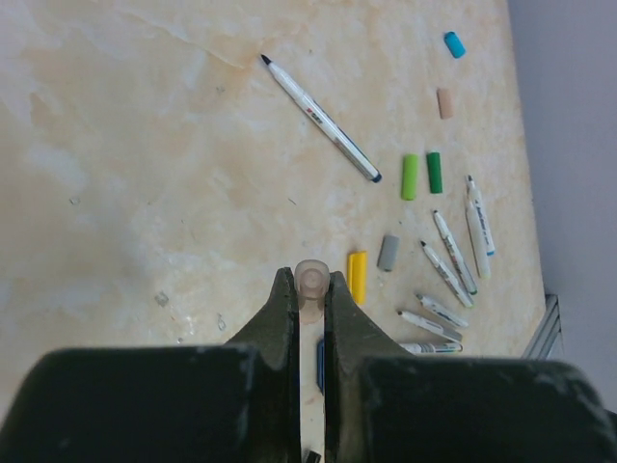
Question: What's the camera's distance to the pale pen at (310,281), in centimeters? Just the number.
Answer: 12.6

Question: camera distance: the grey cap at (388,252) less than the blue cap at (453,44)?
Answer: yes

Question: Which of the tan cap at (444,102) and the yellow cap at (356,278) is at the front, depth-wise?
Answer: yellow cap

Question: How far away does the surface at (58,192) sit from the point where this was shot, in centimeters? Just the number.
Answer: 16.2

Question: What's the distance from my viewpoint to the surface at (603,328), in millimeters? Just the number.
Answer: 689

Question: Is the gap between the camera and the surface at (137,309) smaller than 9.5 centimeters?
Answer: no

